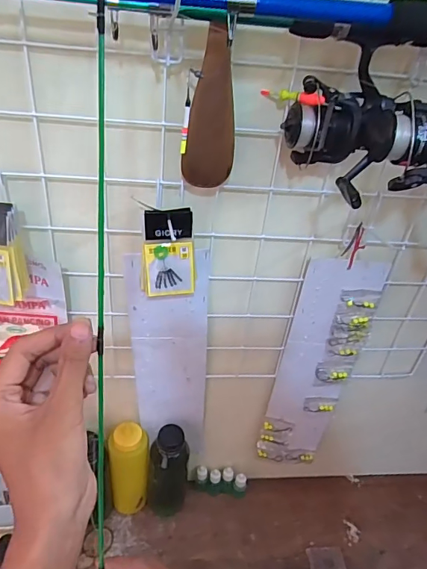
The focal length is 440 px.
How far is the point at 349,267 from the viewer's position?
1.736 ft

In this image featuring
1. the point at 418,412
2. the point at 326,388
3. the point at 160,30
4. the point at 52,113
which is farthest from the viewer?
the point at 418,412

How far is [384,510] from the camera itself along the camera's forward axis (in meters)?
0.80

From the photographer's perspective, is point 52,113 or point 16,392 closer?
point 16,392

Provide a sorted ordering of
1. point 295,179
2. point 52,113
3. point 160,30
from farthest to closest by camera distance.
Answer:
point 295,179 > point 52,113 > point 160,30

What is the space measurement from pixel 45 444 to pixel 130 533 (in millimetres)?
556

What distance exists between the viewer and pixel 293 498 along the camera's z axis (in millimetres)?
793

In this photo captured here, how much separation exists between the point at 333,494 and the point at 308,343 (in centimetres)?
38.5

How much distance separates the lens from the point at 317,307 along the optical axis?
0.56 meters

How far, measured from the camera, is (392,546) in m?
0.74

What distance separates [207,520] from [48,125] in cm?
65.2

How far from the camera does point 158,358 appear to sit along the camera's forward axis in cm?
59.8

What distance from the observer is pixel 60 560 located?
10.36 inches

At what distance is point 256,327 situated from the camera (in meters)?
0.59

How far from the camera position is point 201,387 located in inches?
25.45

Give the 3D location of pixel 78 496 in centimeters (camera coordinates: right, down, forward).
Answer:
(-8.4, 13.1, 27.3)

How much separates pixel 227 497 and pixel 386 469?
31.0cm

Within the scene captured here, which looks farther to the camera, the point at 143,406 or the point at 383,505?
the point at 383,505

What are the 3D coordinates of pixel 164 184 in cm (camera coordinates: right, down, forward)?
(-5.2, -10.5, 46.8)

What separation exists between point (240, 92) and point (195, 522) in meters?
0.67

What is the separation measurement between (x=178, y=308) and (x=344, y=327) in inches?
8.41

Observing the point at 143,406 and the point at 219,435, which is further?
the point at 219,435

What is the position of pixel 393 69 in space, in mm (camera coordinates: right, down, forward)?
(171, -205, 422)
